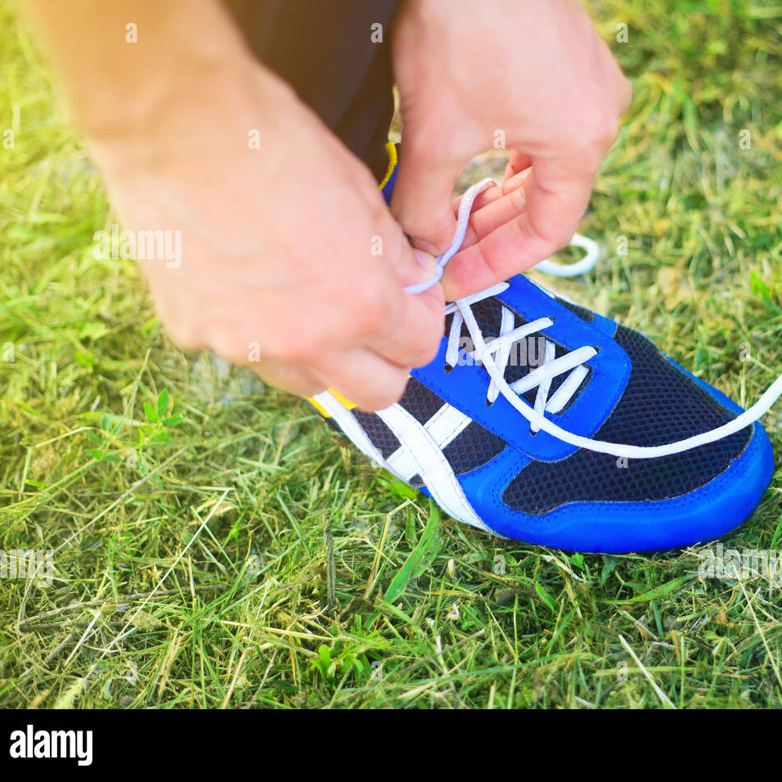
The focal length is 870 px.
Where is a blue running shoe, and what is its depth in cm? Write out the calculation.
Pixel: (577, 400)
Endpoints: (319, 393), (769, 480)
Apparent span = sqrt((769 - 319)**2 + (480 - 393)**2) = 458 px
Physical span ~ 17.5 cm
Depth = focal length * physical span / apparent span = 870 * 17.5 / 458 = 33.2 cm
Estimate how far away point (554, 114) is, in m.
0.244
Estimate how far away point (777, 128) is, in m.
0.464
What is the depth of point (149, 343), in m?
0.409
